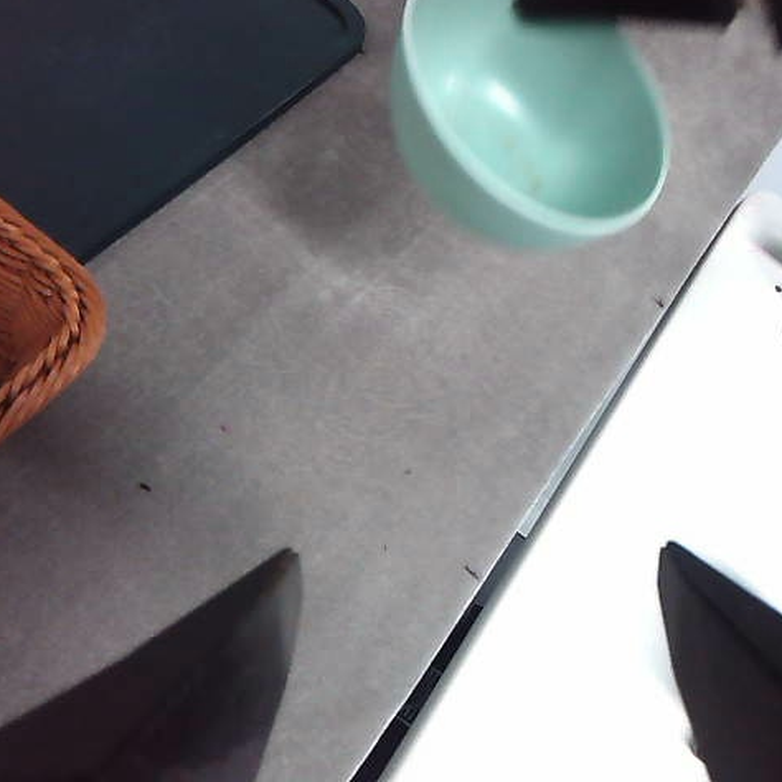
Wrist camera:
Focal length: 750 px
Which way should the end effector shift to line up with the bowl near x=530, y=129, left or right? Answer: right
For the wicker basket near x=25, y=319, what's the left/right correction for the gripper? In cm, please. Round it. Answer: left 19
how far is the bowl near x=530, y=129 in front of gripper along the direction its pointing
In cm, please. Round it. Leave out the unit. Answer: 29
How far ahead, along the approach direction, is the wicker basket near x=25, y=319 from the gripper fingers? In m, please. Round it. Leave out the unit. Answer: 0.20
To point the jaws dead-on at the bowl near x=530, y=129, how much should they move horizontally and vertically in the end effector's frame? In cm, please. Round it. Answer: right 2 and up 6
